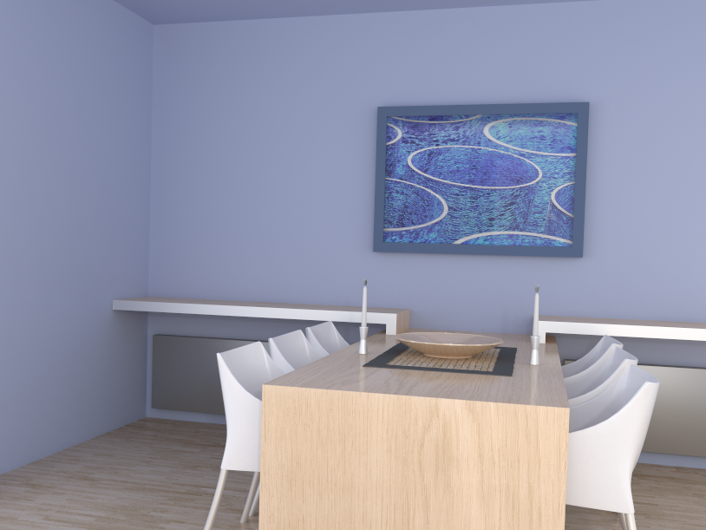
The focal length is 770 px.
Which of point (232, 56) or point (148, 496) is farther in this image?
point (232, 56)

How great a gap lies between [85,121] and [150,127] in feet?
2.56

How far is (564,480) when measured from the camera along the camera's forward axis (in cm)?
238

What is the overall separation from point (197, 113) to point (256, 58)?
1.78 feet

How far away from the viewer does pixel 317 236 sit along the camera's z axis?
16.4ft

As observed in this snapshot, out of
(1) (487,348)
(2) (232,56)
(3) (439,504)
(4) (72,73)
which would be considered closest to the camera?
(3) (439,504)

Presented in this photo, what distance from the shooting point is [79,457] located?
4.20 m

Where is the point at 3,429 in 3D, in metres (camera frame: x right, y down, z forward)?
(-1.78, 0.84, 3.84)

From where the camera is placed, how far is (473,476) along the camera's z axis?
244 centimetres

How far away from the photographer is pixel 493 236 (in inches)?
183

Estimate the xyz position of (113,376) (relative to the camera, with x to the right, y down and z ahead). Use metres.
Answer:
(-1.53, 0.72, 4.85)

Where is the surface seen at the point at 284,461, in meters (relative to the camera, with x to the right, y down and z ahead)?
(-0.23, 0.67, 2.59)

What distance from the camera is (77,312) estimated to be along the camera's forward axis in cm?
446

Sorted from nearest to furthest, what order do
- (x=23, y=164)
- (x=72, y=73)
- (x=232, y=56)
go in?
(x=23, y=164), (x=72, y=73), (x=232, y=56)

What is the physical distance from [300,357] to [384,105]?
6.22 ft

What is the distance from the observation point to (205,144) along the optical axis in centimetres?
517

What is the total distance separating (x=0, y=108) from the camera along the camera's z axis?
12.4 feet

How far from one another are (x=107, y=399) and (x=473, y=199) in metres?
2.60

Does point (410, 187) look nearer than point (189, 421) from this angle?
Yes

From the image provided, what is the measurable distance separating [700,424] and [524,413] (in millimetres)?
2484

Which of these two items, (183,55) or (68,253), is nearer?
(68,253)

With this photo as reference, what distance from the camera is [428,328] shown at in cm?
482

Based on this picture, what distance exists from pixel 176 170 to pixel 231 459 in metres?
2.88
